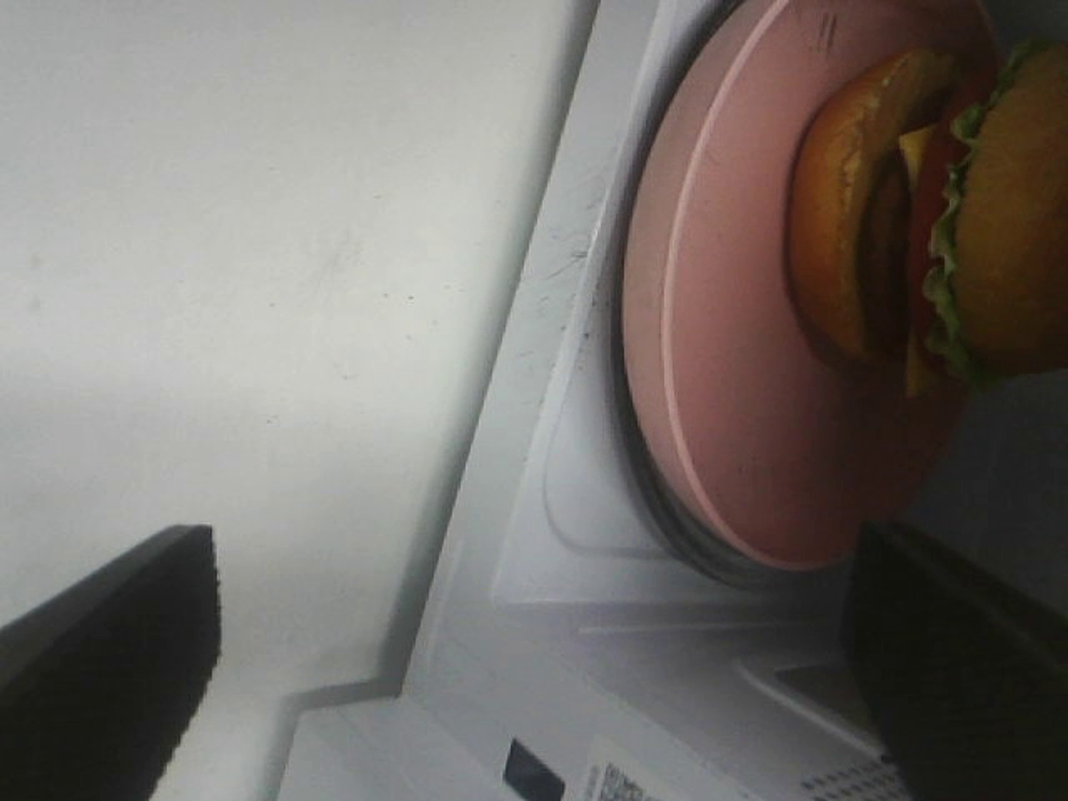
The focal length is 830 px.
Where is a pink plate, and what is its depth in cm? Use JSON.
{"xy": [785, 446], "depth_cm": 30.5}
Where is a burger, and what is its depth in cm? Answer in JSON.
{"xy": [928, 221], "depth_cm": 24.4}
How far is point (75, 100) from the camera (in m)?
0.200
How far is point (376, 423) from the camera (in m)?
0.269
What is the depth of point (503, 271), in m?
0.287
